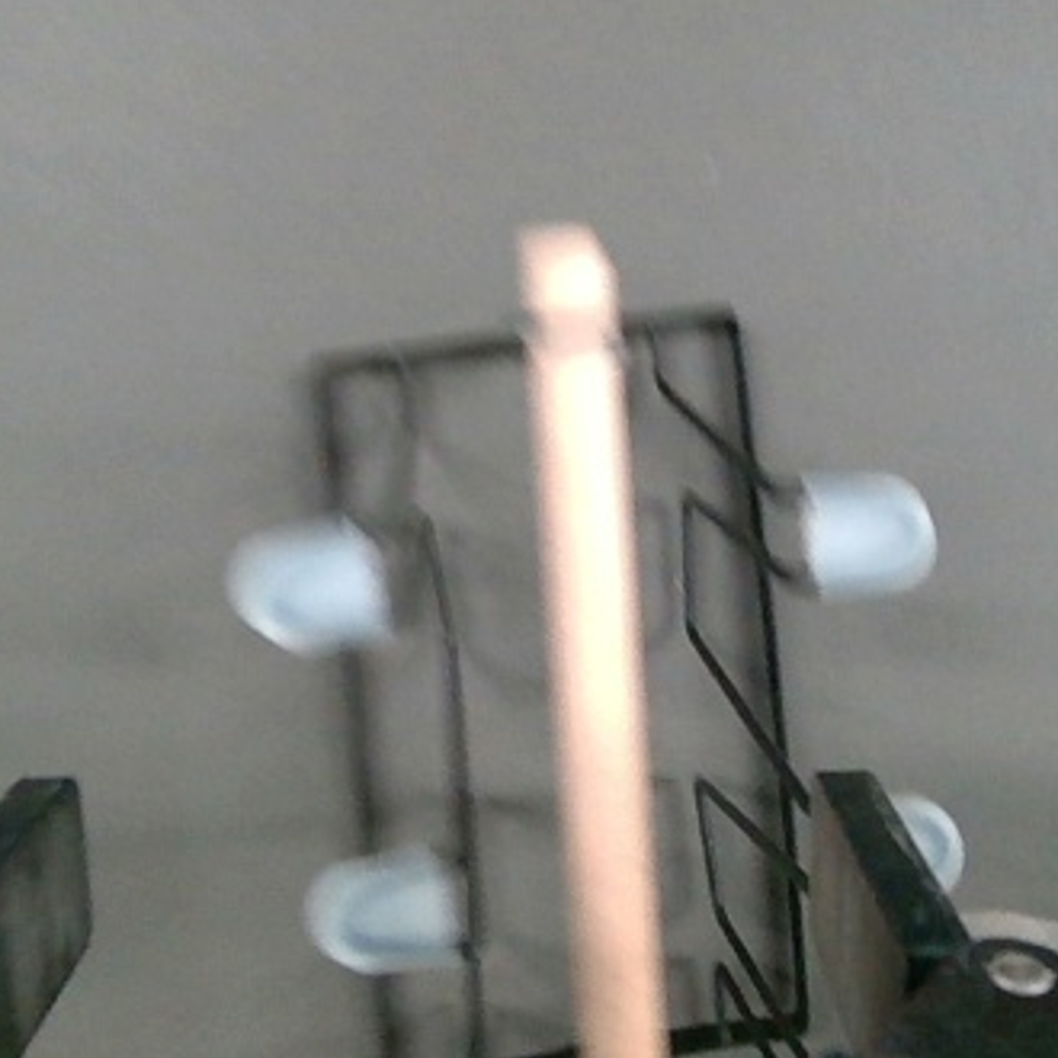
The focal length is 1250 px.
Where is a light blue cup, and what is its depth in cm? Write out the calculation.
Pixel: (873, 546)
Endpoints: (801, 537), (935, 528)
Span in the image = √((935 - 801)² + (537 - 528)²) = 134 px
Physical span ≈ 4.4 cm
Depth = focal length · physical span / span in the image = 1250 · 4.4 / 134 = 41.0 cm
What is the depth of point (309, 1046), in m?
0.39
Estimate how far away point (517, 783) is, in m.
0.39
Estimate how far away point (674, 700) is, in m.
0.40
